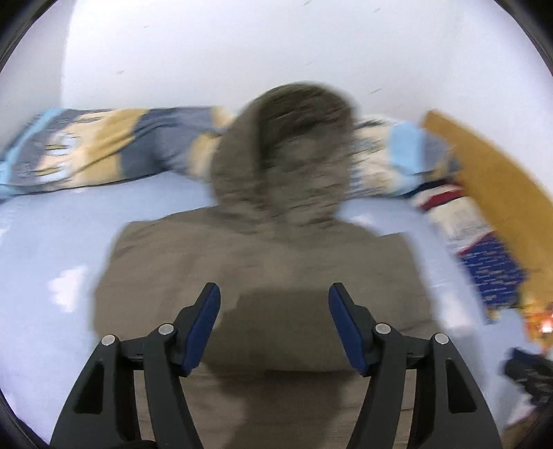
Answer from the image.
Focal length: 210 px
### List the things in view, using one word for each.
garment, hood, fabric, gripper

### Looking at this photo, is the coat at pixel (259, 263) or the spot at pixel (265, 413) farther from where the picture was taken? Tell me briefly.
The coat at pixel (259, 263) is further.

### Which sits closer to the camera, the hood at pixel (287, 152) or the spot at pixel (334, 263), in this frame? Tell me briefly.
The spot at pixel (334, 263), it seems.

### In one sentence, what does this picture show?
A black two-fingered gripper is held over a brownish-grey hooded garment laid out on a pale surface, with patterned fabric behind it.

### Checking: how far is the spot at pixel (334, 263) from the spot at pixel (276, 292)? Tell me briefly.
About 4.3 inches, straight-line.

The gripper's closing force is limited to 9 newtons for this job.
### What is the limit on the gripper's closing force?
9 newtons

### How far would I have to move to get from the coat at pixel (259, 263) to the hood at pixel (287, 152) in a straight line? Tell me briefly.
9.9 inches

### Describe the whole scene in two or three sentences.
A brownish-grey hooded garment is spread out on a pale, light-coloured surface, with its hood pointing away from the camera. Behind it lies a bunched patterned cloth in blue, yellow, grey and white, and there is a wooden-looking edge on the right. Two black gripper fingers reach in from the bottom of the picture.

